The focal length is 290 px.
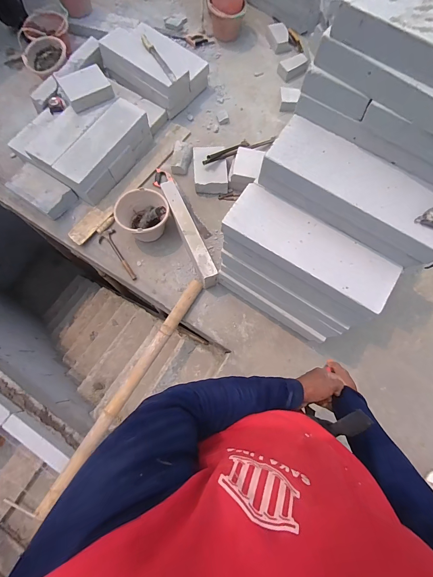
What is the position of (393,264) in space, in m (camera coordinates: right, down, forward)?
(0.569, -0.079, 0.920)

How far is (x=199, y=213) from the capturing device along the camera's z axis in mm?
1762

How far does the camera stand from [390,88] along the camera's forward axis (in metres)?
0.714

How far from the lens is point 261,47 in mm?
1950

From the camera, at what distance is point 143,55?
5.395ft

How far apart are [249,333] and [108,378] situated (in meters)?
1.138

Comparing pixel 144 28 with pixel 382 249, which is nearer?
pixel 382 249

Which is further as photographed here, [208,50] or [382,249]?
[208,50]

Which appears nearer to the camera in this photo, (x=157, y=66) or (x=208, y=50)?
(x=157, y=66)

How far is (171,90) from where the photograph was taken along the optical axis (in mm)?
1656

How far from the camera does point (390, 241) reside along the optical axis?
2.840 ft

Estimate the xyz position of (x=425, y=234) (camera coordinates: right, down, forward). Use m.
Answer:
(0.588, -0.152, 0.806)

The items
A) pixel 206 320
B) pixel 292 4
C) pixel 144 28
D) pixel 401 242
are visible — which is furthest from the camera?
pixel 292 4

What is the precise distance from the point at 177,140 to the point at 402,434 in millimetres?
1993

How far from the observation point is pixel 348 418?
0.481 m

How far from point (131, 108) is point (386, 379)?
196.2cm

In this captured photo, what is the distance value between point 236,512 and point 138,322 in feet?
6.562

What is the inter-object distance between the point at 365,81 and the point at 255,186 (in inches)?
15.86

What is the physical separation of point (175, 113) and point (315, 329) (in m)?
1.539

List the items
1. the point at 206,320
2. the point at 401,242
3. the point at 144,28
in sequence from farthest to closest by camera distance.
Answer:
1. the point at 144,28
2. the point at 206,320
3. the point at 401,242

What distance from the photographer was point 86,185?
155.2 cm

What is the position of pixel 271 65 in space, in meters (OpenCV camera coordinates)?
(0.366, -1.496, 1.915)

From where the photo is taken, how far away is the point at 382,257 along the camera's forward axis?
3.047ft
